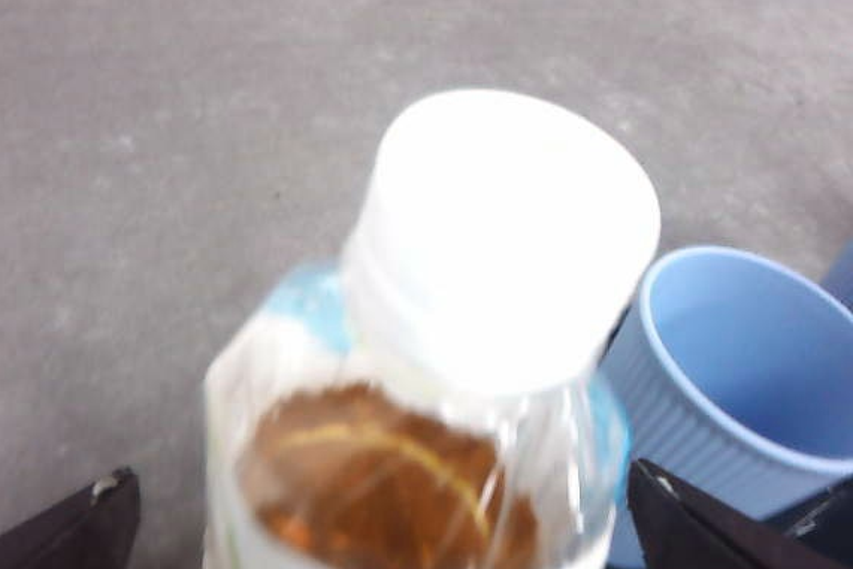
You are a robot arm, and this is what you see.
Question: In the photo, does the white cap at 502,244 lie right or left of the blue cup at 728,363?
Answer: left

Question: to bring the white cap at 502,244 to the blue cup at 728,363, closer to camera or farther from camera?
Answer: farther

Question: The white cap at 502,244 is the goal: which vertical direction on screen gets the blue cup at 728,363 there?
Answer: up

